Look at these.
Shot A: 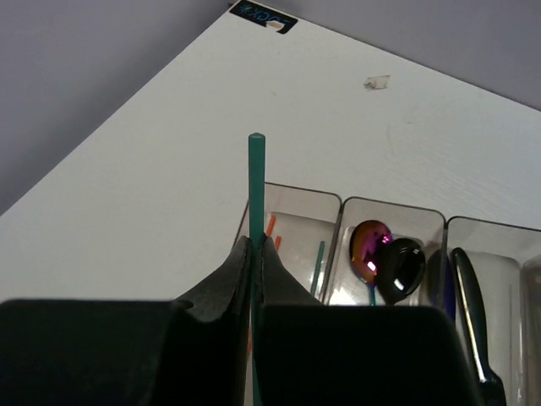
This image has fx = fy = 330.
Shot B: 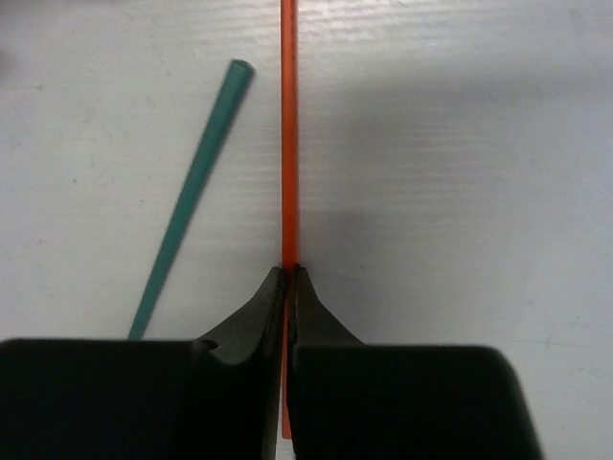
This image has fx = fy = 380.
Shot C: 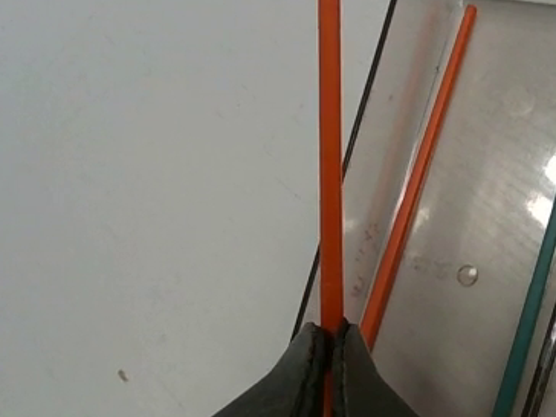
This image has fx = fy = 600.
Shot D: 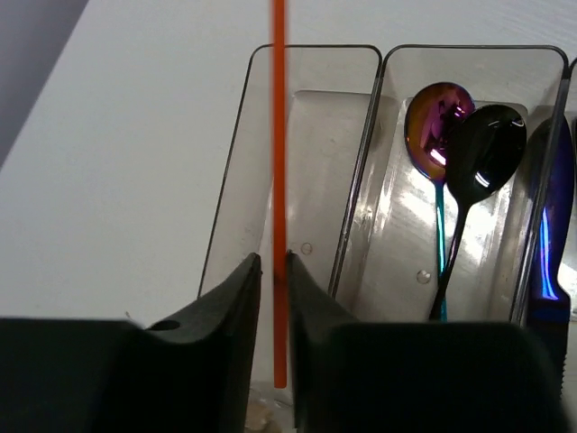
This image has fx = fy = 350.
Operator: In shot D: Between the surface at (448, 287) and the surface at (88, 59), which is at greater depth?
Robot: surface at (88, 59)
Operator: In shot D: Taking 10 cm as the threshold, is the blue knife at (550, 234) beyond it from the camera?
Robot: yes
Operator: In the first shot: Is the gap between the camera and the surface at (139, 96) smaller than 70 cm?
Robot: yes
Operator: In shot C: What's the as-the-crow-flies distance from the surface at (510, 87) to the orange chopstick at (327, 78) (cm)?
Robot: 13
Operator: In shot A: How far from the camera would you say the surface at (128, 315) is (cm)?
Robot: 3
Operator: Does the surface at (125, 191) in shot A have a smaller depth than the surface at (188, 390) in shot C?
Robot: no
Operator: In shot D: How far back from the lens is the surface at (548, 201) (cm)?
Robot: 19
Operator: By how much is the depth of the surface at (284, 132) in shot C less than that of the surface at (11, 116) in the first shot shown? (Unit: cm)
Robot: 11
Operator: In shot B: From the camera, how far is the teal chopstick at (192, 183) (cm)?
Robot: 14
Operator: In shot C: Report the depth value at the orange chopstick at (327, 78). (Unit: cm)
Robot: 13
